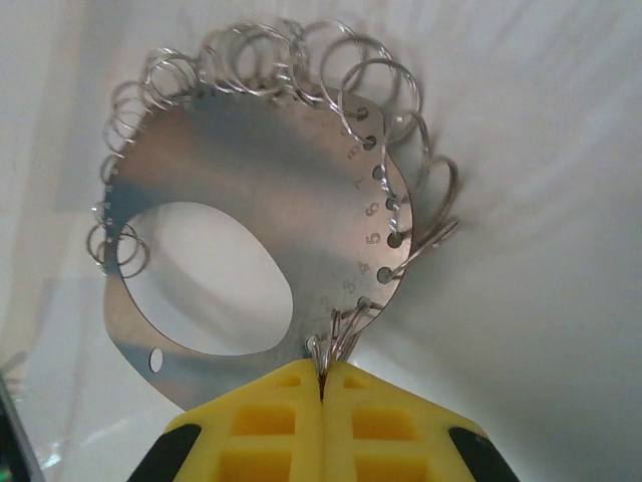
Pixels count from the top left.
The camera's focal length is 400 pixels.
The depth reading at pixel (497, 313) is 9.7 cm.
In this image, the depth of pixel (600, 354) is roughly 8.3 cm.
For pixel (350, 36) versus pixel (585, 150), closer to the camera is pixel (585, 150).
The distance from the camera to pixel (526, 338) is 9.2 cm.
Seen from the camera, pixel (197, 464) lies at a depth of 5.4 cm.
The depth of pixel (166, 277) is 19.1 cm.
